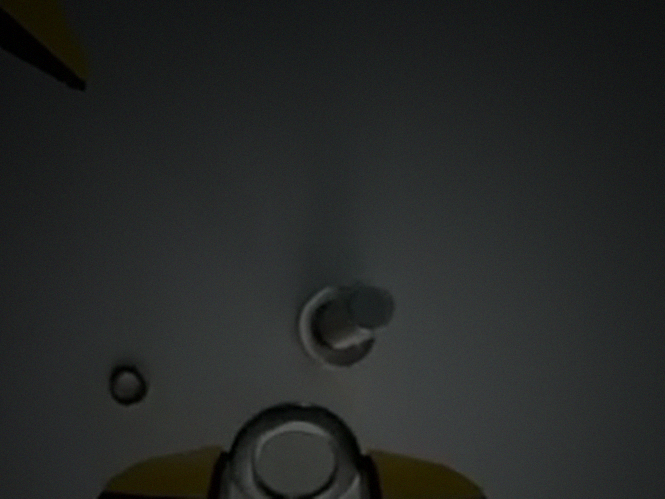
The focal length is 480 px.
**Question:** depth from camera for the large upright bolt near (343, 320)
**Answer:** About 17.1 centimetres.

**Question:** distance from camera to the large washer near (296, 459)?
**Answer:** About 20.3 centimetres.

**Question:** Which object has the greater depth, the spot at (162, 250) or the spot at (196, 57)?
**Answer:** The spot at (196, 57).

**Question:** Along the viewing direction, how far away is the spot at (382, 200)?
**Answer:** About 24.6 centimetres.

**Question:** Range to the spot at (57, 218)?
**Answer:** About 21.3 centimetres.

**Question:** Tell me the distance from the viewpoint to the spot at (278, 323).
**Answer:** About 21.9 centimetres.

